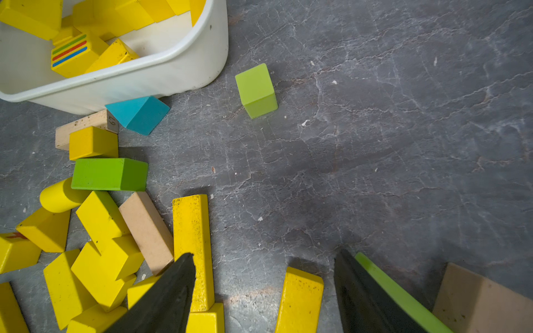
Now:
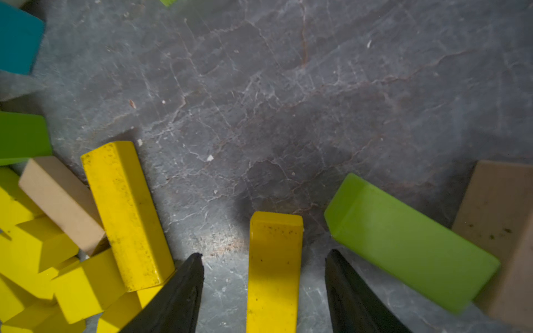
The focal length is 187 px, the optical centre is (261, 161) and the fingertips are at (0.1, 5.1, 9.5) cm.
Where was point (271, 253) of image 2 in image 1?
[298, 302]
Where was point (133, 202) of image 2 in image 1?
[202, 240]
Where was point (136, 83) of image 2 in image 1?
[220, 157]
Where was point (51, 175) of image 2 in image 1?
[145, 206]
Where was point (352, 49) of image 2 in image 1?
[365, 170]
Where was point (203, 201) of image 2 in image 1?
[248, 249]
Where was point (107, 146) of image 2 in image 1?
[194, 196]
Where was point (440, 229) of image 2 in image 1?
[424, 311]
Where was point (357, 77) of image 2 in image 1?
[367, 188]
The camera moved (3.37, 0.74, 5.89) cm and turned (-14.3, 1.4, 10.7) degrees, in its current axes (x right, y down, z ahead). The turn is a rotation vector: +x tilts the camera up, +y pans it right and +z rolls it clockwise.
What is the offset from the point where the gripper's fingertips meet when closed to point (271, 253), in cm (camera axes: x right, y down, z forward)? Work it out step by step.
In image 1: (298, 302)
Lens distortion: small
With the camera's turn undone = (298, 302) rotated by (14.3, -1.4, -10.7) degrees = (307, 232)
Disparity in x = 307 − 271 = 36 px
Pixels from centre = 307 − 261 = 46 px
Depth = (focal length × move right − pixels from centre × move ahead) / disparity = (187 × 3.37 − 46 × 5.89) / 36 = (630.19 − 270.94) / 36 = 359.25 / 36 = 10.0 cm
Right of the camera ≈ 0.5 cm
Down from the camera ≈ 4.6 cm
From the fingertips = (right, down, depth) − fingertips = (0.5, 4.6, 10.0) − (0.1, 5.1, 9.5) = (0.4, -0.5, 0.5) cm
Would closing now pinch that exact spot? maybe
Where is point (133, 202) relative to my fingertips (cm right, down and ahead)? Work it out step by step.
In image 1: (202, 240)
Lens distortion: small
With the camera's turn undone = (202, 240) rotated by (14.3, -1.4, -10.7) degrees = (212, 199)
Disparity in x = 212 − 133 = 79 px
Pixels from centre = 212 − 261 = -49 px
Depth = (focal length × move right − pixels from centre × move ahead) / disparity = (187 × 3.37 − (-49) × 5.89) / 79 = (630.19 − (-288.61)) / 79 = 918.8 / 79 = 11.6 cm
Right of the camera ≈ -8.0 cm
Down from the camera ≈ 2.4 cm
From the fingertips = (right, down, depth) − fingertips = (-8.0, 2.4, 11.6) − (0.1, 5.1, 9.5) = (-8.1, -2.7, 2.1) cm
Would closing now pinch that exact spot? no
